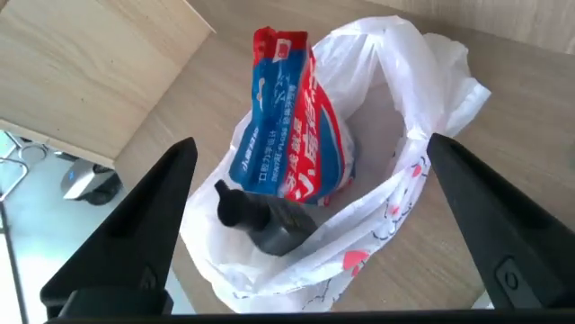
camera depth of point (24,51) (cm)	41.5
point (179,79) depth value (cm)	57.2
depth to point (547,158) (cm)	26.2
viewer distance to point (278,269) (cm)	27.5
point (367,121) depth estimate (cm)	34.2
